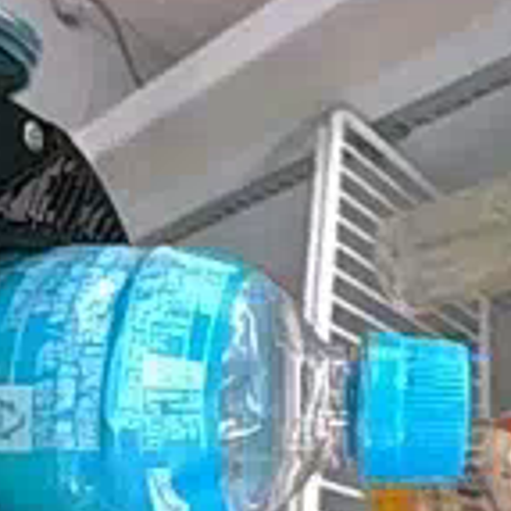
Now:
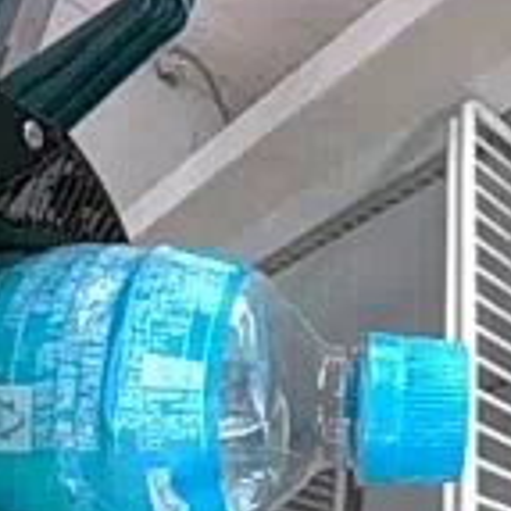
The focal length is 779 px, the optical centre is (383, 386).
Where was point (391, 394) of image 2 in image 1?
moved
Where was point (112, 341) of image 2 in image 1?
moved
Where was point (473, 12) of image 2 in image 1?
[341, 34]
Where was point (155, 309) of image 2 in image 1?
moved
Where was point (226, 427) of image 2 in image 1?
moved
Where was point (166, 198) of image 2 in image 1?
hidden
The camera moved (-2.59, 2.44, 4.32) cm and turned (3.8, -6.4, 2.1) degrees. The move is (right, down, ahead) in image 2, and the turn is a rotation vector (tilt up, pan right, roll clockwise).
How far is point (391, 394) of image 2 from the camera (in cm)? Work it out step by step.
Same point in image 1: it moved, so can't triangulate
Estimated depth ≈ 15.9 cm
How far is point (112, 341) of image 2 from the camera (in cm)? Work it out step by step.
Same point in image 1: it moved, so can't triangulate
Estimated depth ≈ 14.1 cm
